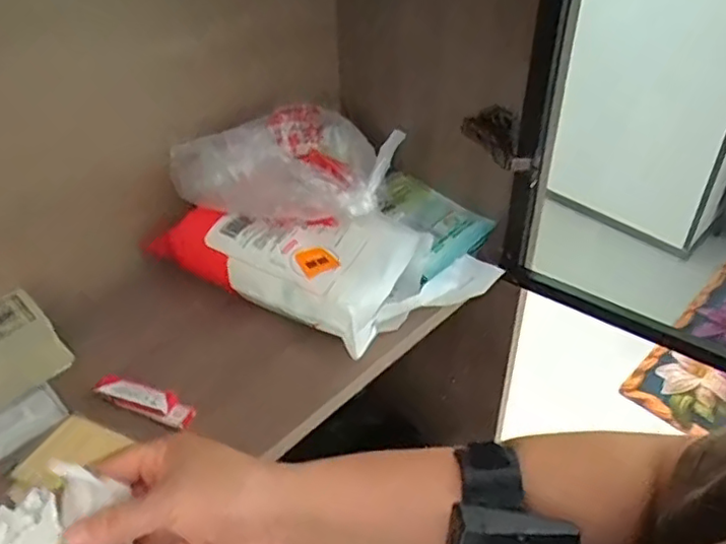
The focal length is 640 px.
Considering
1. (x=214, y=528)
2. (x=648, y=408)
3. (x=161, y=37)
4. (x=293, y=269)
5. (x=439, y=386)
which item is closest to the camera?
(x=214, y=528)

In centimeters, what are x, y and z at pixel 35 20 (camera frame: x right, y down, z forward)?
(-38.7, -29.7, 77.9)

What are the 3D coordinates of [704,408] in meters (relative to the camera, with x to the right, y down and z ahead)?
(1.271, 0.509, 2.298)

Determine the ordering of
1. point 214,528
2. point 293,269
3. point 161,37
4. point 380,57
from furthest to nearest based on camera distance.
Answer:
point 161,37 > point 380,57 > point 293,269 > point 214,528

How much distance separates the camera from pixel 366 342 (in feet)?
1.782

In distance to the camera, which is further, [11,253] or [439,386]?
[439,386]

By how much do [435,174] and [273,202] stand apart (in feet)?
0.834

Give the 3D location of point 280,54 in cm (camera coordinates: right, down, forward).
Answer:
(-10.1, -26.9, 79.5)

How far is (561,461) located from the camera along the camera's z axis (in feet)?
1.252

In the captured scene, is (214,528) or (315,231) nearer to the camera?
(214,528)

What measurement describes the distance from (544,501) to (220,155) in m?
0.422

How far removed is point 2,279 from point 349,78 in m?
0.423

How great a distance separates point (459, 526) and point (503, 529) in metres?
0.023

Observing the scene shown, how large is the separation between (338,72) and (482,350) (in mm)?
411

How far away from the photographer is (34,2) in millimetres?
771

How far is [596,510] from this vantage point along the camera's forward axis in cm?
35.4

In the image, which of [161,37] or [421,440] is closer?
[161,37]

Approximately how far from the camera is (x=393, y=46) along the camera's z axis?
2.248 feet

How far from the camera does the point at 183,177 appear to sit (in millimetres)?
640

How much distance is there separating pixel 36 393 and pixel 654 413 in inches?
88.86

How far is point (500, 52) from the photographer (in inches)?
22.45

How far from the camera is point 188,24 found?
31.82 inches

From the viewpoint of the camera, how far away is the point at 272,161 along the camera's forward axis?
59.8 cm
